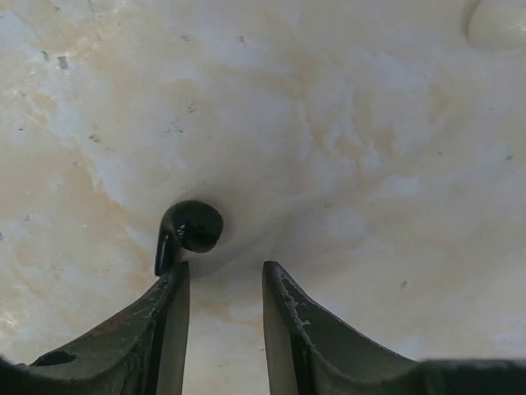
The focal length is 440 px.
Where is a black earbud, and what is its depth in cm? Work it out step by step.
Position in the image: (190, 226)
Edges: (157, 245), (219, 213)
Size in the image = sqrt((219 - 157)^2 + (245 - 213)^2) = 70 px
Actual size ≈ 2.3 cm
Depth = focal length * actual size / size in the image = 440 * 2.3 / 70 = 14.5 cm
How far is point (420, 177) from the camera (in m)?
0.142
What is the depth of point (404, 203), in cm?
14.5
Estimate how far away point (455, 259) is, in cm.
15.6
